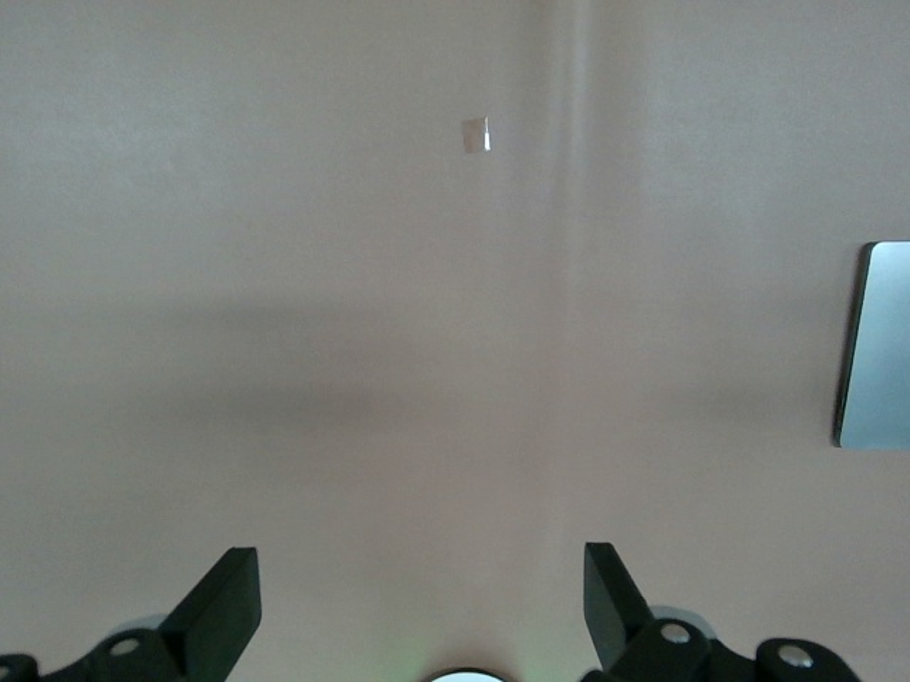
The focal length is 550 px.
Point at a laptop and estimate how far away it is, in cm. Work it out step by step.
Position in the image: (875, 345)
Edge pixels: (871, 243), (871, 449)
Size in the image = 449 - 243 = 206 px
Physical size ≈ 21.2 cm
Depth = focal length * physical size / size in the image = 550 * 21.2 / 206 = 56.6 cm
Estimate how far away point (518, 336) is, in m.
0.551
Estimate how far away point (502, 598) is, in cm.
62.5
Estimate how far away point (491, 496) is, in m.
0.594
